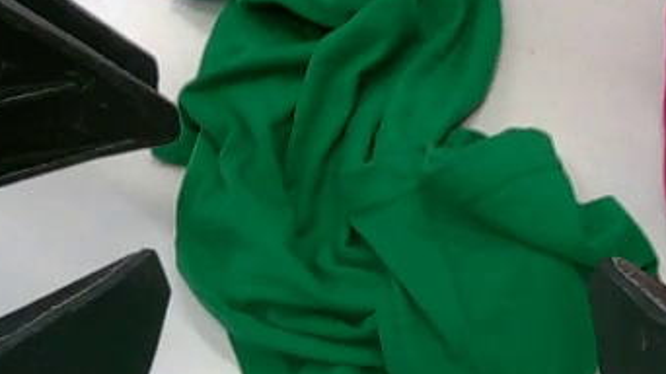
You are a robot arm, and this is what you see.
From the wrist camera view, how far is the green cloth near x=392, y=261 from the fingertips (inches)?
I estimate 7.0 in.
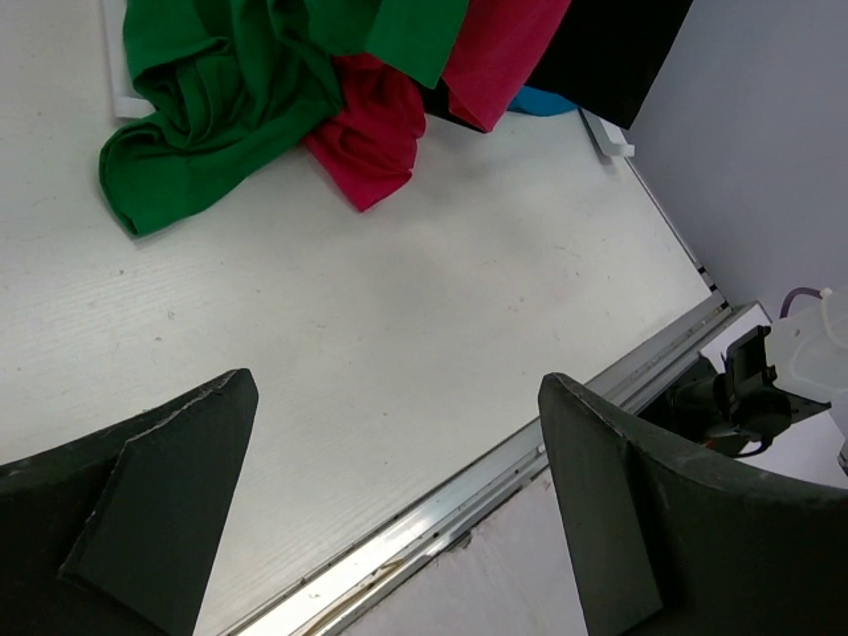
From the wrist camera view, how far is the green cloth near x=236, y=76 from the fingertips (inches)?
I estimate 15.2 in.
